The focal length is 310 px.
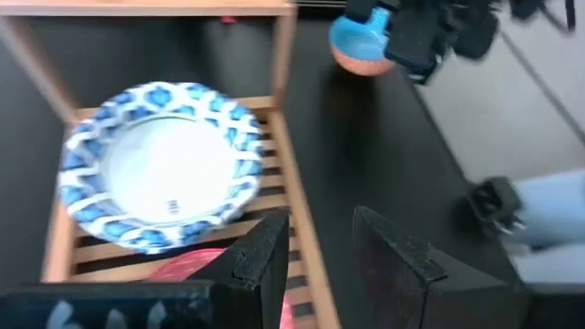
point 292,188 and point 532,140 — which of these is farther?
point 532,140

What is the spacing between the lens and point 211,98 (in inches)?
13.79

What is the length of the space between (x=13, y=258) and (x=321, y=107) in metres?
0.395

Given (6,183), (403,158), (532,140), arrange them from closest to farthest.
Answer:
1. (6,183)
2. (403,158)
3. (532,140)

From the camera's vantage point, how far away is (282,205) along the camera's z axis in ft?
1.184

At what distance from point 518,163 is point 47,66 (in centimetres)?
182.1

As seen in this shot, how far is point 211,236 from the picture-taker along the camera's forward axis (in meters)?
0.328

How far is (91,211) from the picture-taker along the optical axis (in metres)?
0.261

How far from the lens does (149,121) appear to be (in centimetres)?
34.9

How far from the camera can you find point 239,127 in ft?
1.126

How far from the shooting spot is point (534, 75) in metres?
1.912

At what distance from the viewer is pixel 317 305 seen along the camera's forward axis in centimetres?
29.7

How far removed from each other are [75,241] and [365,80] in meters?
0.453

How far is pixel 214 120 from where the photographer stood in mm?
358

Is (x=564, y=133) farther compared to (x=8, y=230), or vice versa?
(x=564, y=133)

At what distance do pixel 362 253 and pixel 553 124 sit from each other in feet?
7.120

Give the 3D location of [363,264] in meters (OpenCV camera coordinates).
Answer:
(0.022, 0.031, 0.094)

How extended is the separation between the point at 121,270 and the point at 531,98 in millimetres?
2235

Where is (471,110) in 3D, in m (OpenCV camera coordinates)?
(0.980, -0.294, 1.652)

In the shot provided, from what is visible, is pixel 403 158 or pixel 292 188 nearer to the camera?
pixel 292 188

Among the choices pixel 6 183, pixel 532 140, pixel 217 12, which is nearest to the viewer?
pixel 217 12

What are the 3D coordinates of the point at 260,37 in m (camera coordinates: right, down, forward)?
(-0.055, -0.220, 0.529)

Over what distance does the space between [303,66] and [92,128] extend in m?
0.323
